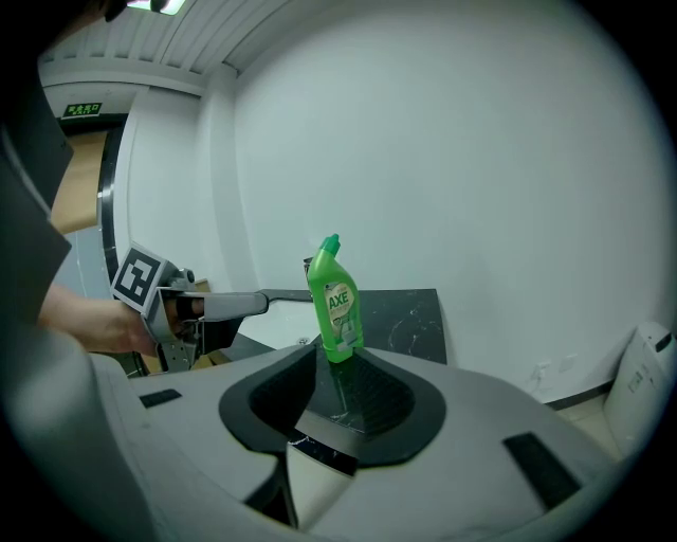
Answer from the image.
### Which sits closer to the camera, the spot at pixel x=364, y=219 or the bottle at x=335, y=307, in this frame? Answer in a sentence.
Pretty sure it's the bottle at x=335, y=307.

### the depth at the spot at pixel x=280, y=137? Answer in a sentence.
Its depth is about 66.0cm.

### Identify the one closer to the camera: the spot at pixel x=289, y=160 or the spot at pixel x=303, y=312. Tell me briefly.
The spot at pixel x=303, y=312, I think.

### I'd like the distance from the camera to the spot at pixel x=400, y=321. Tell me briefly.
37.9cm from the camera.

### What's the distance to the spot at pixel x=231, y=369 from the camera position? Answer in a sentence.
The spot at pixel x=231, y=369 sits about 6.6cm away.

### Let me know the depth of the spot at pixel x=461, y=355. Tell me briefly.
Around 51.4cm.

